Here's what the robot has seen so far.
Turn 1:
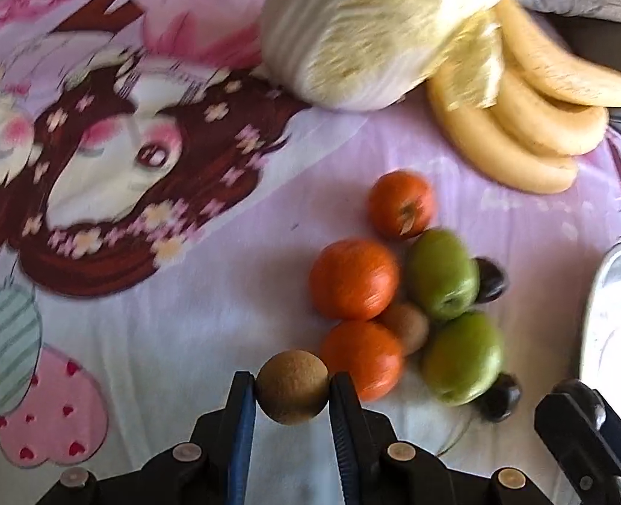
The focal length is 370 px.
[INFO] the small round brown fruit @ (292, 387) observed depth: 112 millimeters.
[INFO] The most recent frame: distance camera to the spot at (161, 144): 202 millimeters.
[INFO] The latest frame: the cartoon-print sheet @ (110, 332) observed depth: 156 millimeters.
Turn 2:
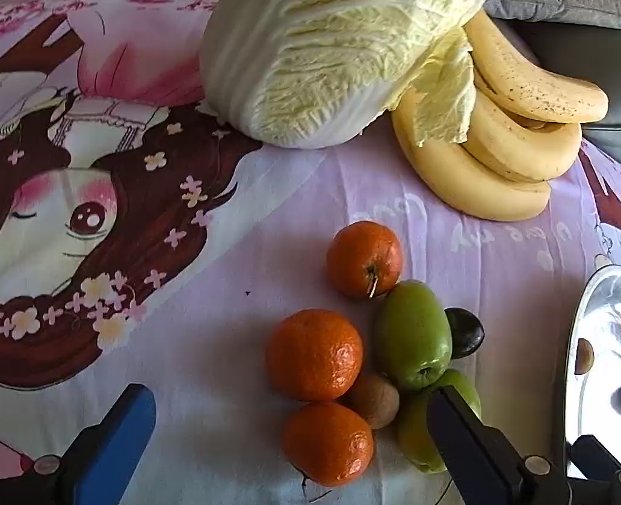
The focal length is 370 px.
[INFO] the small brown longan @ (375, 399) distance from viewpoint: 147 millimeters.
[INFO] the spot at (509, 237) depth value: 242 millimeters.
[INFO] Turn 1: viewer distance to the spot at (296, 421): 113 millimeters.
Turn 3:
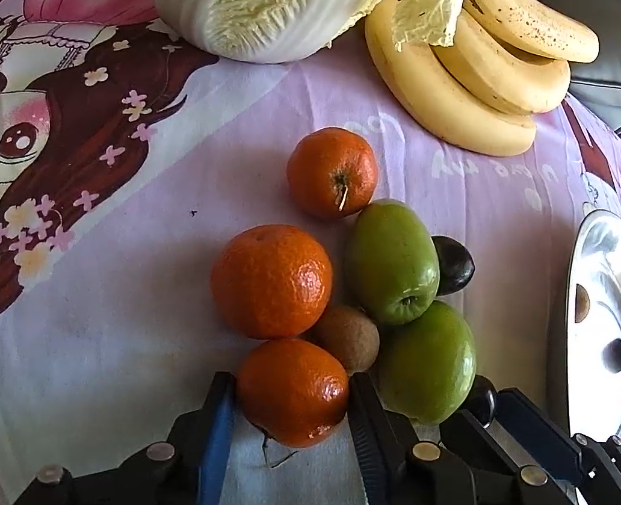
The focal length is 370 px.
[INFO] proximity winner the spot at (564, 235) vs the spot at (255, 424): The spot at (255, 424).
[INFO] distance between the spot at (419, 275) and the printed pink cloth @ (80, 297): 123 millimeters.
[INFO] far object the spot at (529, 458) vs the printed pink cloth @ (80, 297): The spot at (529, 458).
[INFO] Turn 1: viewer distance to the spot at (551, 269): 224 millimeters.
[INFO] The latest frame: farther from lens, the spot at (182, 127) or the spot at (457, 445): The spot at (182, 127).
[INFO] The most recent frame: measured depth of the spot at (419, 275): 127 millimeters.
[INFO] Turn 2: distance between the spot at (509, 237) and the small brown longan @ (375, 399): 169 millimeters.
